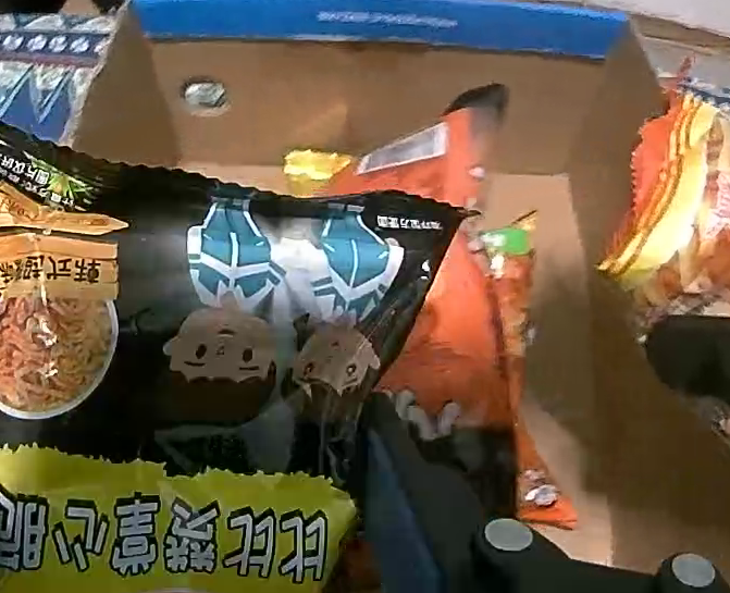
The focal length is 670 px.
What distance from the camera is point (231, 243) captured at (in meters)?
0.10

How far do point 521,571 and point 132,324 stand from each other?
63 mm

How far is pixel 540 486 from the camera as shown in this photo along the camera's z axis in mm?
229

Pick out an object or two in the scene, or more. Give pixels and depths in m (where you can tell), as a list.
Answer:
- yellow band (164, 539)
- open cardboard box (365, 31): 0.269 m

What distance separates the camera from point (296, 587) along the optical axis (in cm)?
10.3

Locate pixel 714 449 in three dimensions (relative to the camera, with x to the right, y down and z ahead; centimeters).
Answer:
(12.6, 5.5, 20.9)

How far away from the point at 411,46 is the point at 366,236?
0.632 feet

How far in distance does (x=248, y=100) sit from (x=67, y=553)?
25.6cm

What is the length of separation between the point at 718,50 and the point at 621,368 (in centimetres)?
95.9

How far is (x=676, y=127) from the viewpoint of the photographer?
5.14 inches

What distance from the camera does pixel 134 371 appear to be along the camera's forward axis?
0.299 feet

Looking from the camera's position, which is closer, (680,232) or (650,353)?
(680,232)

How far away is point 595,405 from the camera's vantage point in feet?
0.98

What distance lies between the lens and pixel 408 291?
0.377 feet

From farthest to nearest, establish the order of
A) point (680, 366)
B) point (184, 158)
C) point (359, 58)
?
point (184, 158) → point (359, 58) → point (680, 366)

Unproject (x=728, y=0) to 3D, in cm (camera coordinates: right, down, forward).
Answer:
(62.0, -43.6, 89.0)

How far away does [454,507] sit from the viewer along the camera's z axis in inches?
3.59

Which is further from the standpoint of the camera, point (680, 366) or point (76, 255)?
point (680, 366)
